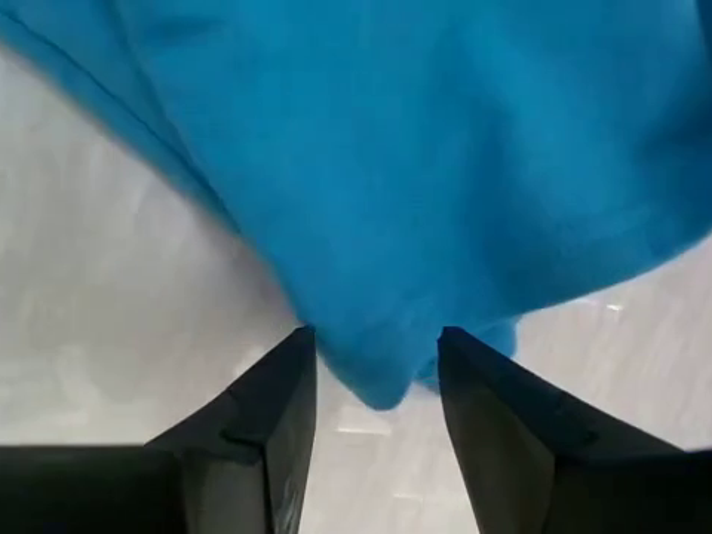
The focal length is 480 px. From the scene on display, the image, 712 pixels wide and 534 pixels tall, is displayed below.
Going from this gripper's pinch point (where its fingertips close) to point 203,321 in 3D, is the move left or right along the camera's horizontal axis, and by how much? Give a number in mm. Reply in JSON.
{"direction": "left", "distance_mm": 45}

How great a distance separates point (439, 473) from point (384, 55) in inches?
5.21

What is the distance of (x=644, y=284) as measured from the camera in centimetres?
19.0

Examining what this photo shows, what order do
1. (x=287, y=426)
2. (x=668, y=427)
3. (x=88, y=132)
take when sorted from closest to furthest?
(x=287, y=426), (x=88, y=132), (x=668, y=427)

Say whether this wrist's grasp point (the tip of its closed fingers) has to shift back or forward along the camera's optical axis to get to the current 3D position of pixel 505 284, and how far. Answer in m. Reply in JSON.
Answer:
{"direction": "forward", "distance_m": 0.041}

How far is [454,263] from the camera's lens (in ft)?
0.476

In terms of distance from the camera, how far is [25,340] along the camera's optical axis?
10.9 cm

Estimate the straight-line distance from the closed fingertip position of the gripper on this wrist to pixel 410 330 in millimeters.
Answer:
33

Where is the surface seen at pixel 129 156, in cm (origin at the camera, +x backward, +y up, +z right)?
(-11.4, 2.7, -5.5)

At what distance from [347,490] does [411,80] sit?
12.3cm

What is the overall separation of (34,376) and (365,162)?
0.325 feet

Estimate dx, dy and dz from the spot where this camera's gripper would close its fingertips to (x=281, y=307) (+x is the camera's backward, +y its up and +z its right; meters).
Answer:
(-0.024, 0.008, -0.025)

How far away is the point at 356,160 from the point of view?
0.428 feet

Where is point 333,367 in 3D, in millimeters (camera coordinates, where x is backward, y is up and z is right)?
(-137, -28, -7)

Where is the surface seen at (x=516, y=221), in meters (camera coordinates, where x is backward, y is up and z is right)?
(-0.146, 0.014, 0.048)

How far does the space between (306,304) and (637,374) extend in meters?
0.145

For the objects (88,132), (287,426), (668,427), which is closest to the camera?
(287,426)

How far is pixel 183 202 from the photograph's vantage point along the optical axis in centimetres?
12.0

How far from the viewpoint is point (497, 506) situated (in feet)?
0.249

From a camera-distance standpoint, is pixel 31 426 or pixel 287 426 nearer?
pixel 287 426

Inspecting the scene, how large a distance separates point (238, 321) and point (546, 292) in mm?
95

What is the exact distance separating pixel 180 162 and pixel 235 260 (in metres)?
0.028

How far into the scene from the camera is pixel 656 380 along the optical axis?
0.658ft

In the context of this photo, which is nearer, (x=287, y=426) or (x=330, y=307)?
(x=287, y=426)

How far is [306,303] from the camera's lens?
12.9 centimetres

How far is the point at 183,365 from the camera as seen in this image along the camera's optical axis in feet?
0.411

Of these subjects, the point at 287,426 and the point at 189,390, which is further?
the point at 189,390
